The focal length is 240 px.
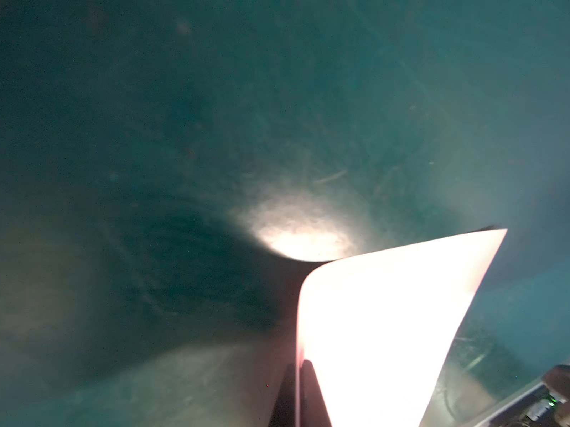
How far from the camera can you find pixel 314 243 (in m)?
0.089

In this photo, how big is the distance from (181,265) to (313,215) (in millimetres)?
46

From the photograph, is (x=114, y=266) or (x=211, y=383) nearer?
(x=114, y=266)

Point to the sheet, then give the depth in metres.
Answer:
[387,314], 0.120 metres

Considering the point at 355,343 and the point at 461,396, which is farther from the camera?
the point at 461,396

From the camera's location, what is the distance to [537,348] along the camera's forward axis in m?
0.239

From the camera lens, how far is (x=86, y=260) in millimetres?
67

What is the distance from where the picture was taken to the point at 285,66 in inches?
2.62

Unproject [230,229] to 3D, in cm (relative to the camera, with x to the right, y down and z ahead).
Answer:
(-1.7, 0.5, 7.7)

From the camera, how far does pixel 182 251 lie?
7.5 centimetres

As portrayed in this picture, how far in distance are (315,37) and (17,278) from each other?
0.096 m

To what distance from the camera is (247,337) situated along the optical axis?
9.5 cm

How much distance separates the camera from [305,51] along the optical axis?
0.067 metres

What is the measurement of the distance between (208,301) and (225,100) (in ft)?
0.197

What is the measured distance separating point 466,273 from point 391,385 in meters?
0.086

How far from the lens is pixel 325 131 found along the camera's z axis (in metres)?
0.076

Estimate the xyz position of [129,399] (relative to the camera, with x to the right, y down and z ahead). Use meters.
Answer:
(-0.058, 0.065, 0.088)

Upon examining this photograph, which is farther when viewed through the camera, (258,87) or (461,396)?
(461,396)
